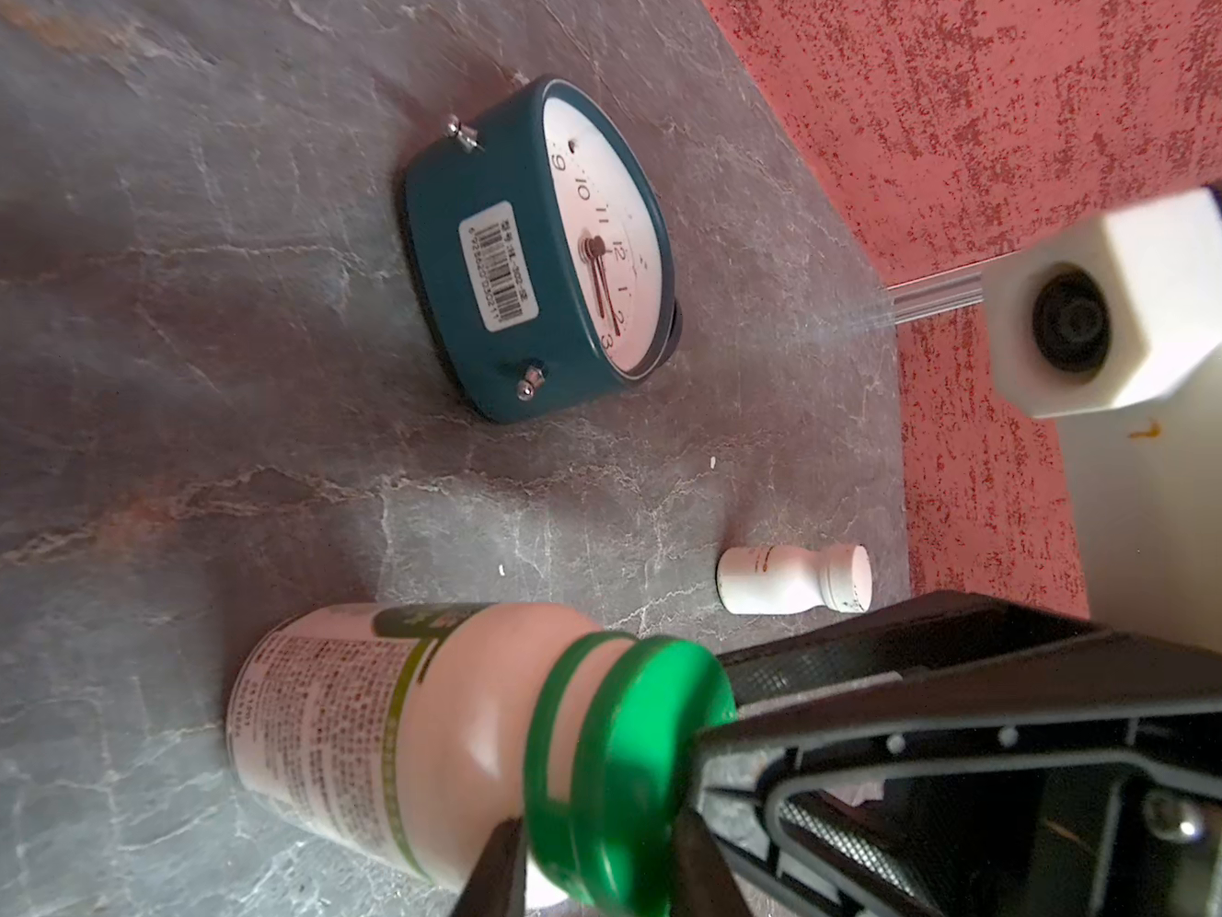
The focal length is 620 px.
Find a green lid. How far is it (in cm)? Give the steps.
Location: (601, 838)
Edges: (528, 738), (683, 791)
Span in the image = √((683 − 528)² + (791 − 738)²) = 164 px
Real span ≈ 2.5 cm
Distance = focal length × real span / span in the image = 620 × 2.5 / 164 = 9.5 cm
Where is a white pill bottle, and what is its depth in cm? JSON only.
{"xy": [411, 723], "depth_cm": 10.8}
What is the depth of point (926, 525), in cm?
74.4
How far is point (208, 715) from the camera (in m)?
0.144
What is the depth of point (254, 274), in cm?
16.1
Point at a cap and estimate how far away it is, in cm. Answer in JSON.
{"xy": [847, 577], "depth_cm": 29.8}
